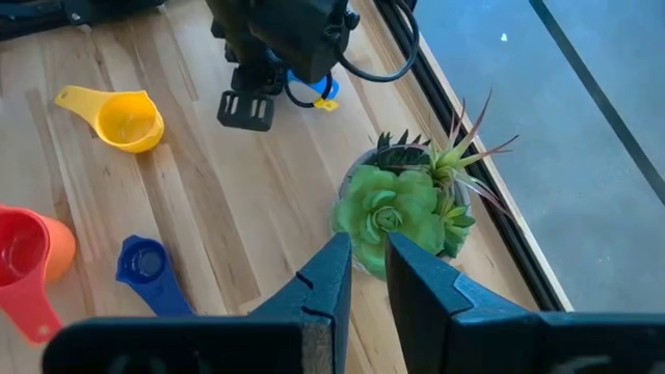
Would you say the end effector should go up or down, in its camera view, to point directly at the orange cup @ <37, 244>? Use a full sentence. In my own camera frame, to point at the orange cup I have to go down.
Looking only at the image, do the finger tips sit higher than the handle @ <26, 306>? Yes.
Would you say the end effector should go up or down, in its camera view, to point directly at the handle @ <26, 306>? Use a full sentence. In my own camera frame, to point at the handle @ <26, 306> I have to go down.
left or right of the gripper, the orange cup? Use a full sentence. To grasp the orange cup, the jaws have to slide left.
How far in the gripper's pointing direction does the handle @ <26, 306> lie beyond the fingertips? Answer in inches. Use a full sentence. The approach depth from the fingertips to the handle @ <26, 306> is about 7 inches.
